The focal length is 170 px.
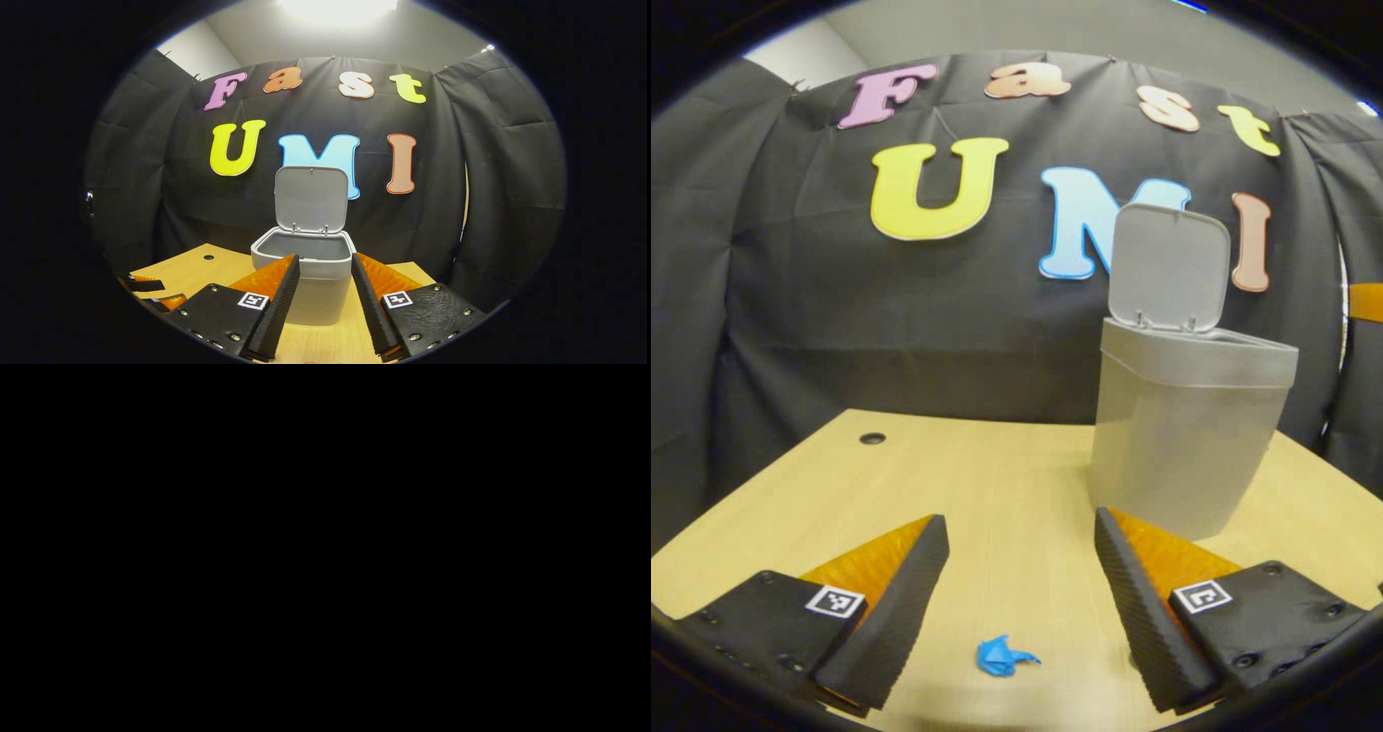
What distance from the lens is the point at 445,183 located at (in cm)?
61.2

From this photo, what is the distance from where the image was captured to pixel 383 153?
646 millimetres

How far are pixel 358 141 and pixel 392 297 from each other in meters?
0.656

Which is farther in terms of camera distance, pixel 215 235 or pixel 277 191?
pixel 215 235

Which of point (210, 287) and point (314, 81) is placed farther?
point (314, 81)

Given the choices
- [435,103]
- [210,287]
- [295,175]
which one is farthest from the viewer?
[435,103]

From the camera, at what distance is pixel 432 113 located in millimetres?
625

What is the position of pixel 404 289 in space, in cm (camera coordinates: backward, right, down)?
(-7.5, 5.1, 7.4)

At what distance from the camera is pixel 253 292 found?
0.073 metres

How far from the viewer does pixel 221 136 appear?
65.4cm

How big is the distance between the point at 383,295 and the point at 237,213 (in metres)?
0.747

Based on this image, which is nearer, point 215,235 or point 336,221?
point 336,221

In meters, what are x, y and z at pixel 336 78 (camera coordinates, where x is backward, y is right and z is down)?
(-0.667, 0.059, -0.658)

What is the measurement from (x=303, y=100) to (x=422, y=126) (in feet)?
1.957

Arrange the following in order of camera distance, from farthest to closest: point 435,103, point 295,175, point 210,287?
point 435,103
point 295,175
point 210,287

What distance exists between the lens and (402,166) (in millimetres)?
651

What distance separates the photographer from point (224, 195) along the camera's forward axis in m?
0.666

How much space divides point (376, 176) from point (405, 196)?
0.182 meters

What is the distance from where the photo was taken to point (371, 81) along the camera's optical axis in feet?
2.180

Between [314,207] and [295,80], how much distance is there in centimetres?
76.4

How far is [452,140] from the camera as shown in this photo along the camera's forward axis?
0.589m

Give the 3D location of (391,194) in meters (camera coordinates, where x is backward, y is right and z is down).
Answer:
(-0.666, 0.288, 0.035)

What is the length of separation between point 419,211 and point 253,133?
34.89 inches
